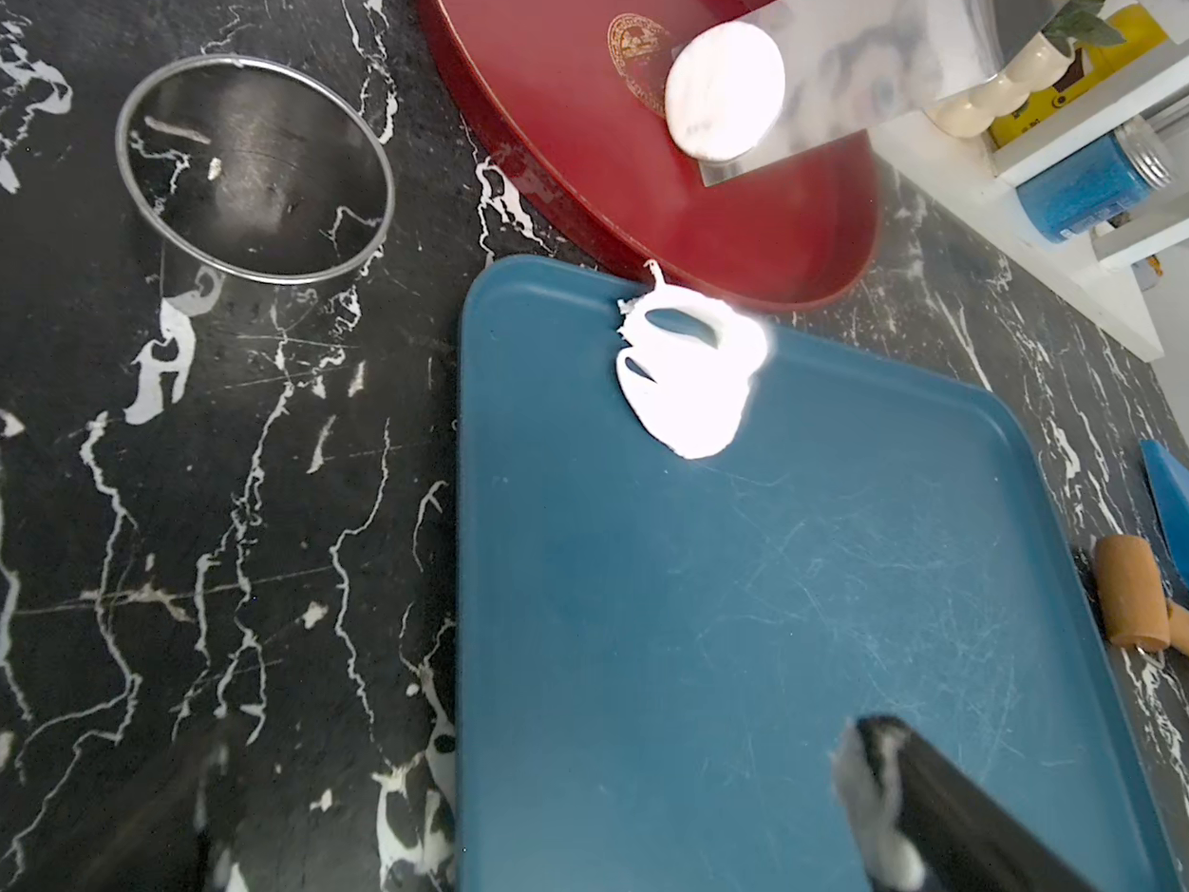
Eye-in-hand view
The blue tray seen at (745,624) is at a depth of 24.4 centimeters.
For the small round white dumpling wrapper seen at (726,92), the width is 6.0 centimeters.
